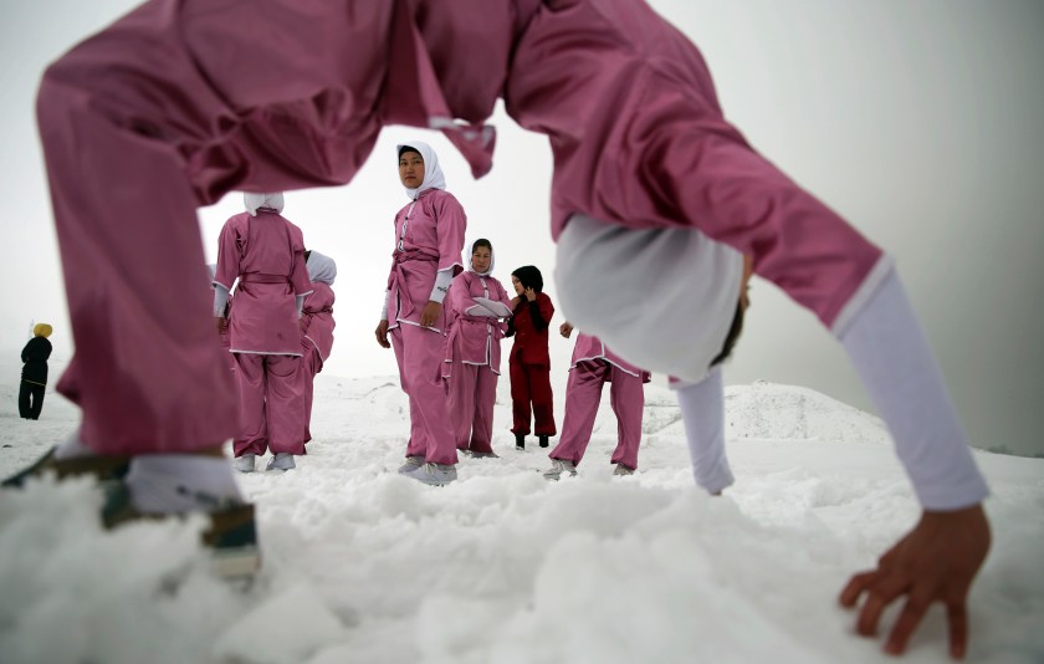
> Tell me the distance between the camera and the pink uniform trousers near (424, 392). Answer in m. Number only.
3.58
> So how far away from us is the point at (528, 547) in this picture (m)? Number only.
1.49
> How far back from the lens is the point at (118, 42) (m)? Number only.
1.38
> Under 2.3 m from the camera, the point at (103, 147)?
yep
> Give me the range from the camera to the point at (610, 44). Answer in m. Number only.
1.52
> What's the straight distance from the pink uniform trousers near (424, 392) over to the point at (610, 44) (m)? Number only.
2.34
